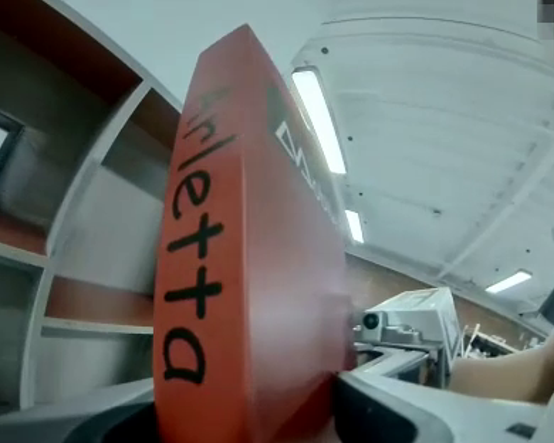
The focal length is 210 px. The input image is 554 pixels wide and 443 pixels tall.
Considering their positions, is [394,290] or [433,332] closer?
[433,332]

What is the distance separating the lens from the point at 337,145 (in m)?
2.028

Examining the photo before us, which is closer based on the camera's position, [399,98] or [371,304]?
[399,98]

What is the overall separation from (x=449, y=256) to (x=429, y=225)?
100.7 centimetres

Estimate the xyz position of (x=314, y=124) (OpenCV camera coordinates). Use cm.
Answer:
(33.1, -86.7, 188.8)

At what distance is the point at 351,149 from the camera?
2.673m

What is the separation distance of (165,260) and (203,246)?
0.054ft

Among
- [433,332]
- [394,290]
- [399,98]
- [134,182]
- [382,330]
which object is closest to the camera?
[433,332]

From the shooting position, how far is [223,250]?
0.211 feet

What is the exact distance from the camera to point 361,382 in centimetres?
7.7

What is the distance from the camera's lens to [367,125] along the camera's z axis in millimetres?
2192

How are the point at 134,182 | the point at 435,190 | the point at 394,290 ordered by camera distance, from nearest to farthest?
the point at 134,182 < the point at 435,190 < the point at 394,290

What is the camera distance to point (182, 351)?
5.4 cm

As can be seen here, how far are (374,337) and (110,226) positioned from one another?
39.2 centimetres

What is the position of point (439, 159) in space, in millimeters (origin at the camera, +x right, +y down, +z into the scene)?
(1687, -717, 2006)

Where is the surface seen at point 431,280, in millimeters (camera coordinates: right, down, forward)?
(3403, 1140, 4048)

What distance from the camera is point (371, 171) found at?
283.4cm

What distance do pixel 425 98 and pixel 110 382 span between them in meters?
2.471

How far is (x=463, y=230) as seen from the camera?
2.650m

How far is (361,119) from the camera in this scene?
216.6cm

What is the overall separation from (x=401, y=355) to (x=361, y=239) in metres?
4.358

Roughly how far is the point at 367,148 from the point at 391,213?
1445 millimetres

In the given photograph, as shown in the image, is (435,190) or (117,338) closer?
(117,338)
